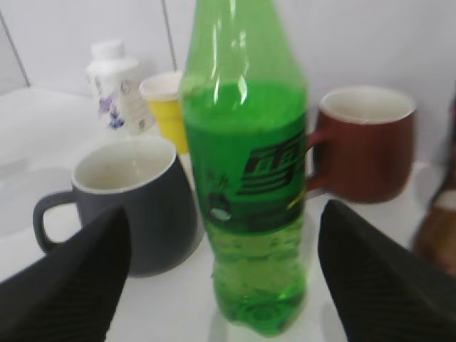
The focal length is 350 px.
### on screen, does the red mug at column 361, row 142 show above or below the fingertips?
above

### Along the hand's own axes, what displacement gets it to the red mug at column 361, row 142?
right 0.121 m, then down 0.040 m, then forward 0.180 m

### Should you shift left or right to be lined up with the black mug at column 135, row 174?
left

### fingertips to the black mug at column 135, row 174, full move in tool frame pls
left 0.072 m, then down 0.059 m, then forward 0.162 m

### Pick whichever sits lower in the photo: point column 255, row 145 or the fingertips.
the fingertips

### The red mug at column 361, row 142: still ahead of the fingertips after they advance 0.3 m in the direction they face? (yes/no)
no

